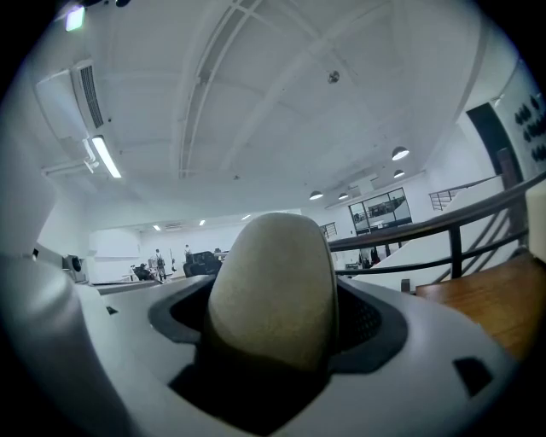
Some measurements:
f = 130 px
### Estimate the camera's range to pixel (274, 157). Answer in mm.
Looks like 3680 mm.

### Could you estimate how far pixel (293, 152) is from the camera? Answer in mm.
3567 mm or so.

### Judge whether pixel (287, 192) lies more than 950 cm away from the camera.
no

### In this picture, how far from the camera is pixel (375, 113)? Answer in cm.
Looks like 214.8 cm.

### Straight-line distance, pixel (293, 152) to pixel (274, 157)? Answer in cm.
Roughly 58.0 cm in a straight line.

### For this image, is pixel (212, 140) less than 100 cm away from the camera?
no

